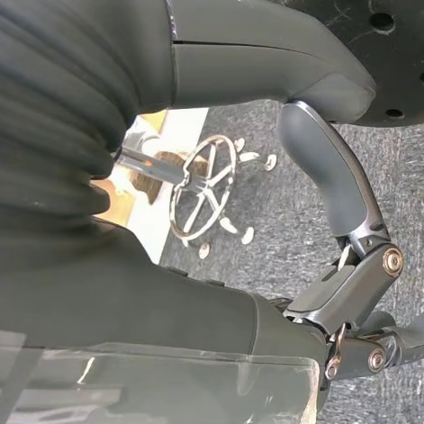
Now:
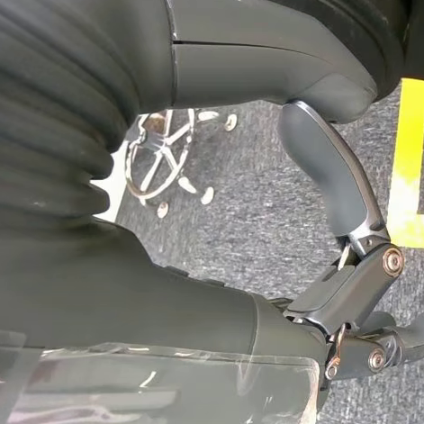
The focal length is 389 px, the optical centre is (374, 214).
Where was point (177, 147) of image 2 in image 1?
[219, 188]
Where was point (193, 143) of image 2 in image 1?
[235, 184]
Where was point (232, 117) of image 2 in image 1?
[272, 157]
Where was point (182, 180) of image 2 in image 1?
[223, 221]
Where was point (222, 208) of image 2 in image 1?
[262, 247]
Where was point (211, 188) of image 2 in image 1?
[251, 228]
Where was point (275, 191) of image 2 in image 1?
[315, 229]
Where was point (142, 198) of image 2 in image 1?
[185, 239]
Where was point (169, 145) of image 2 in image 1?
[211, 187]
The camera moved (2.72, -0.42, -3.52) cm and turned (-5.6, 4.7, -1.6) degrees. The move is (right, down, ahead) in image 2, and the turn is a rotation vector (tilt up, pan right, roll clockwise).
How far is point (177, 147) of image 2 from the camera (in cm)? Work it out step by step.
Same point in image 1: (219, 188)
Lens distortion: small
With the camera's turn undone = (219, 188) rotated by (5.6, -4.7, 1.6) degrees = (180, 143)
Shift in y = 143 - 147 = -4 px, too small to triangulate
Depth ≈ 122.6 cm
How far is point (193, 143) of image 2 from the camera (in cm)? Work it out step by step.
Same point in image 1: (235, 184)
Lens distortion: small
With the camera's turn undone = (235, 184) rotated by (5.6, -4.7, 1.6) degrees = (197, 139)
Shift in x = 197 - 193 = 4 px, too small to triangulate
Depth ≈ 124.6 cm
